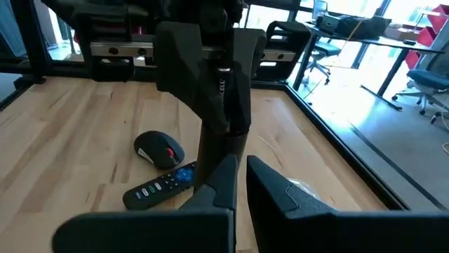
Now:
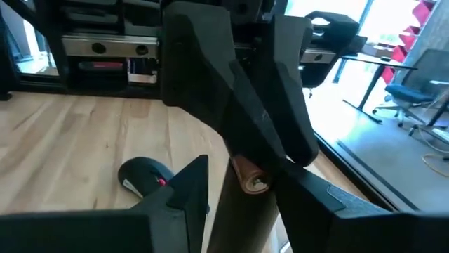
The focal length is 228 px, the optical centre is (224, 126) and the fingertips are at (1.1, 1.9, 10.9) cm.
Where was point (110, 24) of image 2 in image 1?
[121, 34]
